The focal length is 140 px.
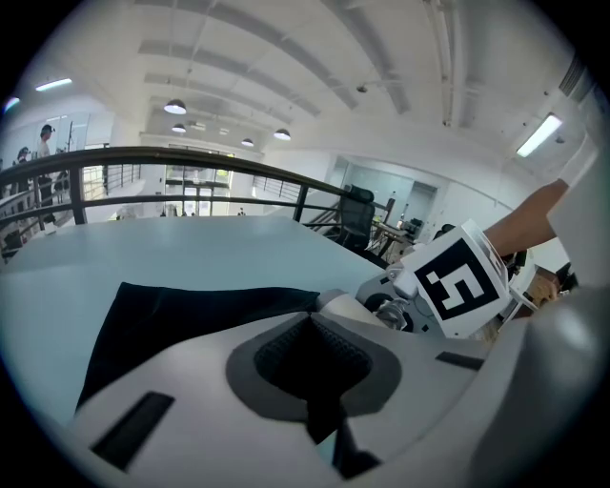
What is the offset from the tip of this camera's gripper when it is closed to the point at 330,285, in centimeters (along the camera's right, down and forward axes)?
(5.3, 6.3, 25.6)

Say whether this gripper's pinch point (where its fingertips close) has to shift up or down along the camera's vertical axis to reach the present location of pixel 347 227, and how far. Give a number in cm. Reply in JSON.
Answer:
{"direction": "up", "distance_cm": 18.1}

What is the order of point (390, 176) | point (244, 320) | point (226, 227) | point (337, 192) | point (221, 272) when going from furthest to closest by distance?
point (390, 176) → point (337, 192) → point (226, 227) → point (221, 272) → point (244, 320)

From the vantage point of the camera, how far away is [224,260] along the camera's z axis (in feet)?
1.110

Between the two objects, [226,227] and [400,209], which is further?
[400,209]

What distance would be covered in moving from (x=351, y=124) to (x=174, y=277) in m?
5.447

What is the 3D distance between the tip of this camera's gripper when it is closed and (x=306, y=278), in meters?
0.263

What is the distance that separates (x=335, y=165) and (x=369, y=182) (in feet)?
5.377

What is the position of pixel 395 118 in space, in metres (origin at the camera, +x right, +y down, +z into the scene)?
(2.464, -3.447, 2.900)

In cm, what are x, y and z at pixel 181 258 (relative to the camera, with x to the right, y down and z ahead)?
(-30.7, 4.2, 28.4)

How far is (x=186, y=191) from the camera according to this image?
19.305 ft

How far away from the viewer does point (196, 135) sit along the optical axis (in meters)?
4.254

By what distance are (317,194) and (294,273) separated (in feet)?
9.044

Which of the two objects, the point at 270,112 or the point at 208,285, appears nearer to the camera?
the point at 208,285

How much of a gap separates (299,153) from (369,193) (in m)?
4.690

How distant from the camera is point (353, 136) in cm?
378.1

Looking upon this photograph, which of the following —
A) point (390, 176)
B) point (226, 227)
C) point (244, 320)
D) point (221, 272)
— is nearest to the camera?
point (244, 320)

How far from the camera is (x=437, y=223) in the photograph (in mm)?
3553

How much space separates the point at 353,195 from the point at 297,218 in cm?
75.8

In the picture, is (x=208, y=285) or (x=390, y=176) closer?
(x=208, y=285)

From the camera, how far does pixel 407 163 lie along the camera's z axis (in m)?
2.993

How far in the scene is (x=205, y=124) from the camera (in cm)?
414.9

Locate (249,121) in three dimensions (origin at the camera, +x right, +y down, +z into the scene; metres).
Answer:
(-2.509, -5.224, 4.916)

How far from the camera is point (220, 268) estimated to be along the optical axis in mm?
309

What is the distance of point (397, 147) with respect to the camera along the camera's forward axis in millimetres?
3065

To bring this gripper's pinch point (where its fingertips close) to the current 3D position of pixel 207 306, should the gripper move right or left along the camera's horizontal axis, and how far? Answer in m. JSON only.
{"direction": "left", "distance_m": 0.167}

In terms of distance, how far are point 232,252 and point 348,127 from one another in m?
5.280
